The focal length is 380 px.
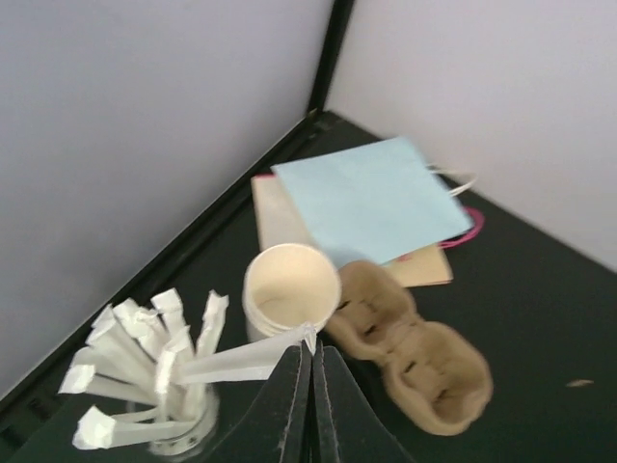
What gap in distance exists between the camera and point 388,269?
0.55 m

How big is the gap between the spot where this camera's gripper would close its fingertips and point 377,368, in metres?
0.40

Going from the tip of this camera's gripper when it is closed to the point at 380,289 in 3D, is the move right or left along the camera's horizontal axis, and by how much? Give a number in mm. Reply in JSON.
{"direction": "right", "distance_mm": 87}

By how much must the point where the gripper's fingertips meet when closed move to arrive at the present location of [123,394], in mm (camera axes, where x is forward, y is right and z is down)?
(161, -128, 77)

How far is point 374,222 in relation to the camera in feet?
1.85

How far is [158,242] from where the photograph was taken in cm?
52.4

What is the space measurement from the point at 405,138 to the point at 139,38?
480 millimetres

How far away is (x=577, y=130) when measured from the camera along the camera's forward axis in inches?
21.88

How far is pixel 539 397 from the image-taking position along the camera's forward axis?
0.49 m

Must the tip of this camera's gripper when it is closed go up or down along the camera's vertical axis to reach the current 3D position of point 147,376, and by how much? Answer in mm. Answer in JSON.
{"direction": "down", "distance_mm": 68}

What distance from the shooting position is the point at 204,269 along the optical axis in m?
0.50

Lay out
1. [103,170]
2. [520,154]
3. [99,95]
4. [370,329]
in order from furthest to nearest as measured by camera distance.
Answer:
[520,154], [370,329], [103,170], [99,95]

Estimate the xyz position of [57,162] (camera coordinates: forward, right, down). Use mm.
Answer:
(310, -209, -59)

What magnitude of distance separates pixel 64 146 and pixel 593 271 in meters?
0.78

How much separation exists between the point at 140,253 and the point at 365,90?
1.579ft

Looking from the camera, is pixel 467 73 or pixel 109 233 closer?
pixel 109 233

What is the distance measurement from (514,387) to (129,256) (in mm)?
527

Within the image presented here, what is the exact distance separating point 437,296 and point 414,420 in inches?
7.80

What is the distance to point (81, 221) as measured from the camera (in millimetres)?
371

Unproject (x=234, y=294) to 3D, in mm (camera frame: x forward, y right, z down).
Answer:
(487, -96, 78)

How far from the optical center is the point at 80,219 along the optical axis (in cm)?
36.8

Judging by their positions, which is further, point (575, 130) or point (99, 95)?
point (575, 130)

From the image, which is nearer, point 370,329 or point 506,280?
point 370,329

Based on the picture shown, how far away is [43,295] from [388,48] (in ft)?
1.96

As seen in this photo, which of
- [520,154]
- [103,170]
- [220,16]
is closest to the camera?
[103,170]

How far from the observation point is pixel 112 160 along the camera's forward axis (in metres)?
0.36

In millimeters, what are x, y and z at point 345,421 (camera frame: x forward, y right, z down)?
(57, 5, 28)
